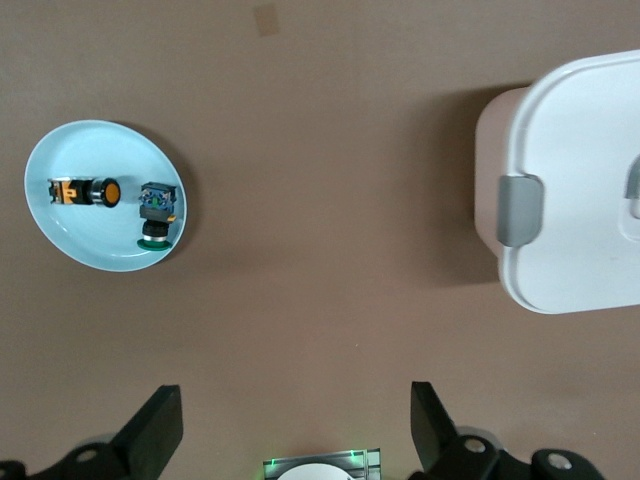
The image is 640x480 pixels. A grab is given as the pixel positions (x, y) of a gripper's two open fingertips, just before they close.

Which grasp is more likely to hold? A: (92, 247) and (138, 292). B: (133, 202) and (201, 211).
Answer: B

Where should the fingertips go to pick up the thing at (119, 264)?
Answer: [[133, 231], [160, 268]]

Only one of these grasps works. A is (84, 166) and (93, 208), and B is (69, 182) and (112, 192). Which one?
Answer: A

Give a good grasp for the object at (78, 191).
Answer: [[88, 166], [93, 208]]

